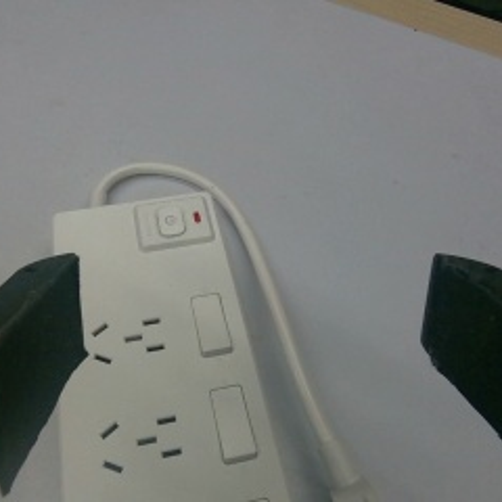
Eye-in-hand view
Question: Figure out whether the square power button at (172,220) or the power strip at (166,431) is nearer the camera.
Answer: power strip

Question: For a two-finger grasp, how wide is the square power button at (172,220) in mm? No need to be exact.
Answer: 36

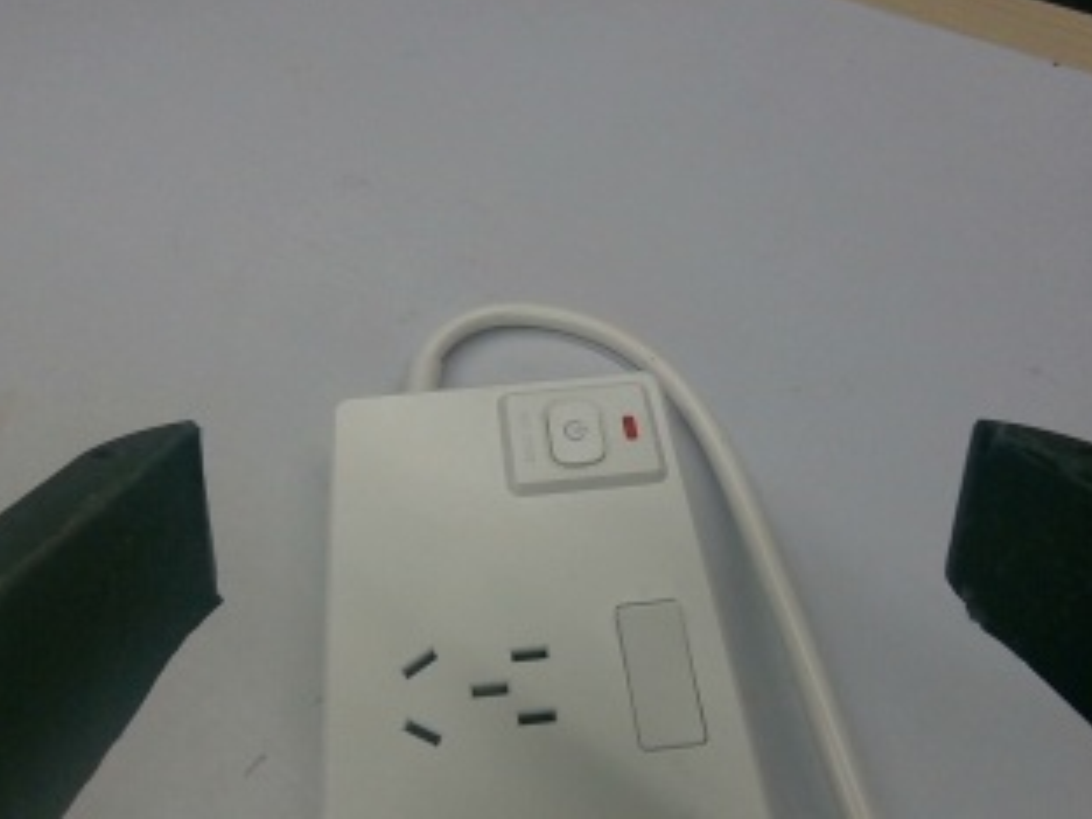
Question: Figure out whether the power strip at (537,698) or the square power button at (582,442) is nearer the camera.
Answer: power strip

